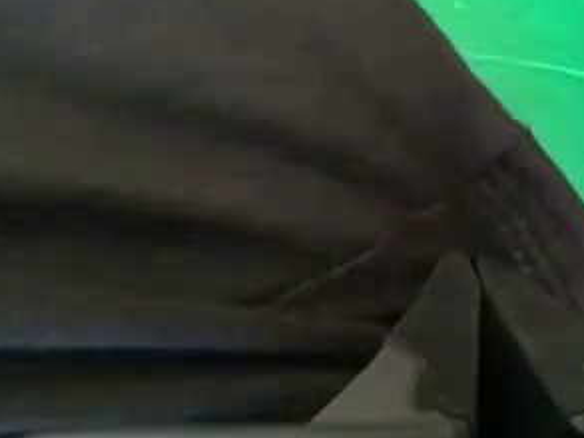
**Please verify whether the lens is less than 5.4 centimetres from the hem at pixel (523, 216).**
No.

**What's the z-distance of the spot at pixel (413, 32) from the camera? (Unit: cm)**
Looks like 10.5 centimetres.

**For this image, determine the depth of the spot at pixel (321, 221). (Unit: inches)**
The depth is 4.2 inches.

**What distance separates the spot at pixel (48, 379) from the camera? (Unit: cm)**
It's about 10.3 centimetres away.

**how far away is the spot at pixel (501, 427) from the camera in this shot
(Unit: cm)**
I'd say 8.2 centimetres.

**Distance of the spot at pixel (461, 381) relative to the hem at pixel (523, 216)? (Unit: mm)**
I get 50 millimetres.

